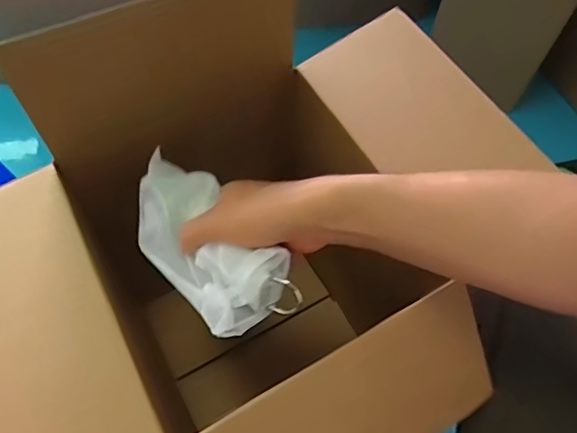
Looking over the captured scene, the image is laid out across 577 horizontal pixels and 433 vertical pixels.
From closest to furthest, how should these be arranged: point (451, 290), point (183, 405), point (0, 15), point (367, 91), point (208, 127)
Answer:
point (451, 290)
point (367, 91)
point (208, 127)
point (183, 405)
point (0, 15)

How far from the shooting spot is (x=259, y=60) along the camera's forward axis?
566mm

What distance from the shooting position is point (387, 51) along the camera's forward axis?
52.2 cm

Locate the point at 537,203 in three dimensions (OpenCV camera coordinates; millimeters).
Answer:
(163, -8, 324)

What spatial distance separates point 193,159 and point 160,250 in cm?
19.9

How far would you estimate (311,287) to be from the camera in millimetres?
831

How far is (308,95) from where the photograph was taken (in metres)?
0.563

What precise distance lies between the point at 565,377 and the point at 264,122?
42.0 centimetres

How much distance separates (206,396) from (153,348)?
0.107m

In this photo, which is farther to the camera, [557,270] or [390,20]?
[390,20]

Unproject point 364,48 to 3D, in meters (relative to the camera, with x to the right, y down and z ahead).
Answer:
(0.081, -0.180, 0.537)

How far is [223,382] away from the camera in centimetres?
76.5

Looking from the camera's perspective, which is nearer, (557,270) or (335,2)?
(557,270)

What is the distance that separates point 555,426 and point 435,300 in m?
0.161

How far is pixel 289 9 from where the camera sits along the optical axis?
517mm

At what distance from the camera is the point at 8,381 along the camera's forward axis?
403 millimetres

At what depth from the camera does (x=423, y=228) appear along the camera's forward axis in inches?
14.13

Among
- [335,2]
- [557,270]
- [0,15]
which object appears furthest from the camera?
[335,2]

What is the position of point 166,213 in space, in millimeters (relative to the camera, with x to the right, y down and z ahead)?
(-108, -3, 450)

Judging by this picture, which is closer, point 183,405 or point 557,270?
point 557,270

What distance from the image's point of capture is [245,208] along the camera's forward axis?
15.23 inches

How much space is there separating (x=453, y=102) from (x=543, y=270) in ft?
0.646

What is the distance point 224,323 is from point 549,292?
9.37 inches
